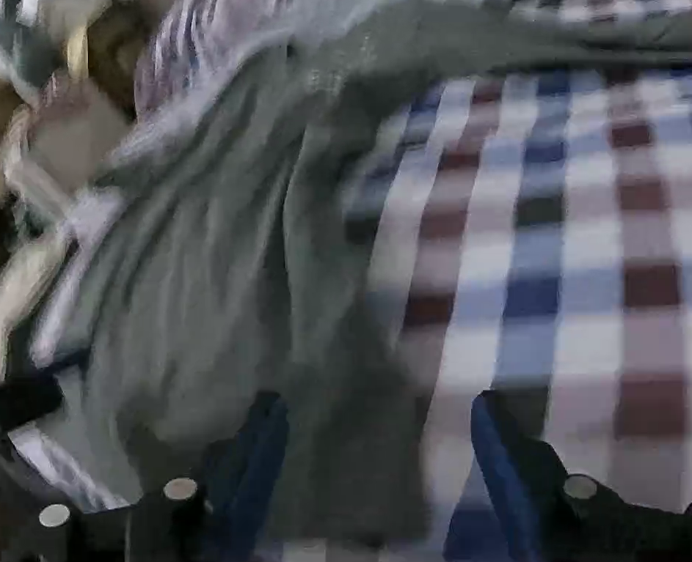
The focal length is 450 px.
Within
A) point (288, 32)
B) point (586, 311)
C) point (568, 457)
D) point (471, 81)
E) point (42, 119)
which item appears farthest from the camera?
point (42, 119)

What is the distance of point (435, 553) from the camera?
134mm

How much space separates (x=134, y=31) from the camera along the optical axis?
4.570 ft

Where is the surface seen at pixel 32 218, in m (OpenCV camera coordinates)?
(-1.280, -0.253, 1.511)

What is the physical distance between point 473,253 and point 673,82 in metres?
0.184

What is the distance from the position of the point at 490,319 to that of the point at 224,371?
147 millimetres

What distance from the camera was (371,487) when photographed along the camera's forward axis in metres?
0.162

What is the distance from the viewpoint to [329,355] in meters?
0.212

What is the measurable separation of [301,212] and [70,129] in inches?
55.53

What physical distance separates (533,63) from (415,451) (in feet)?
0.940

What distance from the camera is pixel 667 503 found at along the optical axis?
0.315 ft

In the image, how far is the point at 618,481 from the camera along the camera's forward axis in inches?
4.31

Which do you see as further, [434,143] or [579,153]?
[434,143]

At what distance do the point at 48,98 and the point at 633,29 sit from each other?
1.600 m

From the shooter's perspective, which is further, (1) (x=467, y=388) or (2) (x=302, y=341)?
(2) (x=302, y=341)

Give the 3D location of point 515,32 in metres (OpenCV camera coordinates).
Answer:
(0.139, -0.211, 0.322)

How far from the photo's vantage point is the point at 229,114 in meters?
0.534

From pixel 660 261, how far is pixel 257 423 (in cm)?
15.3

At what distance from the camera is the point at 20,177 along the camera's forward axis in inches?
50.13

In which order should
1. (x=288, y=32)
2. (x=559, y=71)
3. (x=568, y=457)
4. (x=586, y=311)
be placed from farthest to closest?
(x=288, y=32) → (x=559, y=71) → (x=586, y=311) → (x=568, y=457)

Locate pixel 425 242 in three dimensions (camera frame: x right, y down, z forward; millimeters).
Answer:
(40, -19, 227)

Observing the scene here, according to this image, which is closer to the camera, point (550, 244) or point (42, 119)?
point (550, 244)

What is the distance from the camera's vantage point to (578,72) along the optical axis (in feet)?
0.869
